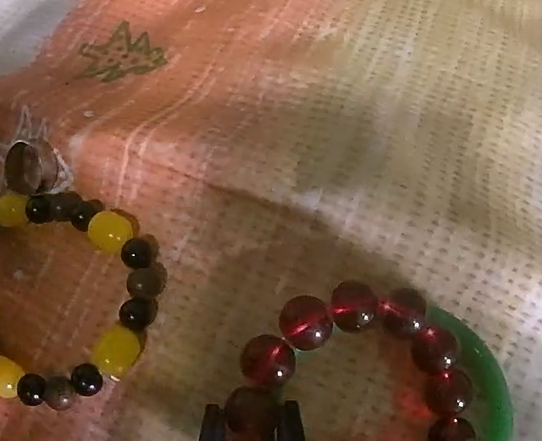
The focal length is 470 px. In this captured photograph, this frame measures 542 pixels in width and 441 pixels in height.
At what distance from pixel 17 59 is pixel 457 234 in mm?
188

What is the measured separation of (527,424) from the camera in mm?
110

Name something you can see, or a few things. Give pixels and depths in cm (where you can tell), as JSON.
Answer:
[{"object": "red bead bracelet", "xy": [374, 397]}, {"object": "striped bedspread", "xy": [412, 131], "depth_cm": 15.0}, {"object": "green bangle", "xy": [492, 411]}]

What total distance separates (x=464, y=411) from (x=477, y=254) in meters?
0.045

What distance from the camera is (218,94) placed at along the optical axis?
160mm

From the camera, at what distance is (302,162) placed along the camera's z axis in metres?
0.141

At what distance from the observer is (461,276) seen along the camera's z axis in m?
0.126

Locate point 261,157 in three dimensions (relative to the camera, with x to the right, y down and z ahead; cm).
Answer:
(-0.3, -1.9, 14.1)

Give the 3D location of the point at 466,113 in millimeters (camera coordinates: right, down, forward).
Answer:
(70, -41, 158)

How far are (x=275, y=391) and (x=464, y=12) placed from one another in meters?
0.180

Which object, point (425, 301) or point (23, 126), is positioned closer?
point (425, 301)

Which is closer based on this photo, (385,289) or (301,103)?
(385,289)

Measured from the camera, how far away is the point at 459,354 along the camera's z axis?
0.114m

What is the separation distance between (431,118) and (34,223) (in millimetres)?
137

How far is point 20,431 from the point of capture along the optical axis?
0.115m

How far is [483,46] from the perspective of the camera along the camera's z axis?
0.175m

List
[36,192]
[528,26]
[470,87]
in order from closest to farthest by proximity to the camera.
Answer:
1. [36,192]
2. [470,87]
3. [528,26]

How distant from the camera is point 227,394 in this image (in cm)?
11.9
